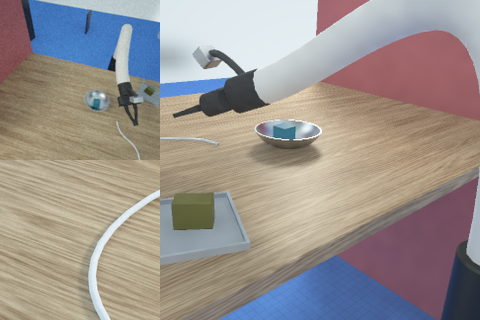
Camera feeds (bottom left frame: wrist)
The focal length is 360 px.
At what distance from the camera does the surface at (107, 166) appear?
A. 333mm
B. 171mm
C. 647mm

A. 333mm

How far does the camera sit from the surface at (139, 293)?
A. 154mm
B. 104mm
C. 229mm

C. 229mm

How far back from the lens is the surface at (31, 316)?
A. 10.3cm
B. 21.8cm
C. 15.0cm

B. 21.8cm

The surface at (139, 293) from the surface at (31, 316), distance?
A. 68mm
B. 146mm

A. 68mm

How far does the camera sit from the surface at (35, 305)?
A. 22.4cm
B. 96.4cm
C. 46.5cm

A. 22.4cm

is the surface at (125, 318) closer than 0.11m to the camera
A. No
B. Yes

A. No

